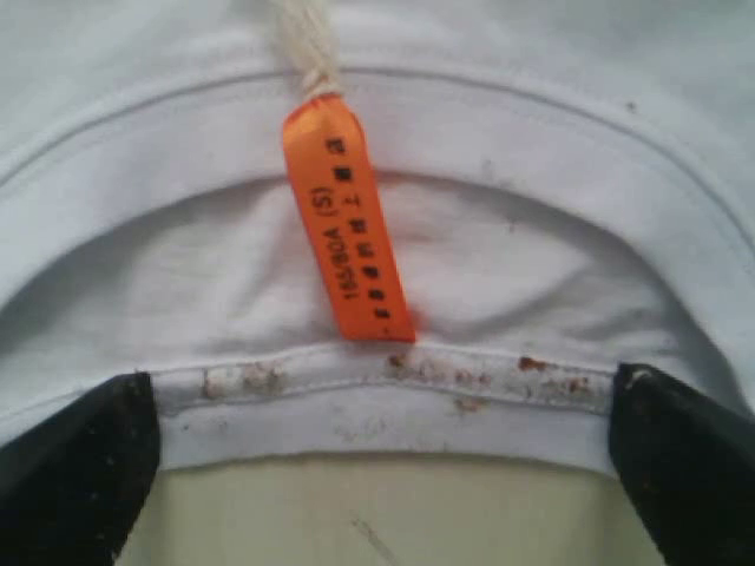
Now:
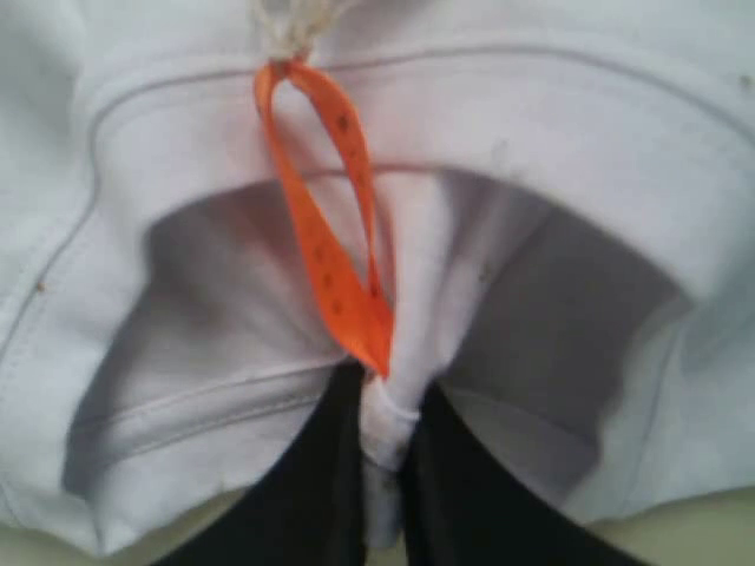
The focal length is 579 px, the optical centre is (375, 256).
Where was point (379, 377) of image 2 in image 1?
moved
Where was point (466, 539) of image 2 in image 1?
on the gripper
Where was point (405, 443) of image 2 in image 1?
on the gripper
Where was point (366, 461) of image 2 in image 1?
on the gripper
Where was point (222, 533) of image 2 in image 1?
on the gripper
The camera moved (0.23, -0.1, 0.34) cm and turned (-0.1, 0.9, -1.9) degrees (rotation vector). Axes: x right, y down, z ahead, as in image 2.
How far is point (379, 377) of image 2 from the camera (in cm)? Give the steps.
Match in image 1: it moved, so can't triangulate
Estimated depth ≈ 10.2 cm
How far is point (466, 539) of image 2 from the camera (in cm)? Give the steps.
Match in image 1: it moves with the camera, so can't triangulate
Estimated depth ≈ 6.2 cm
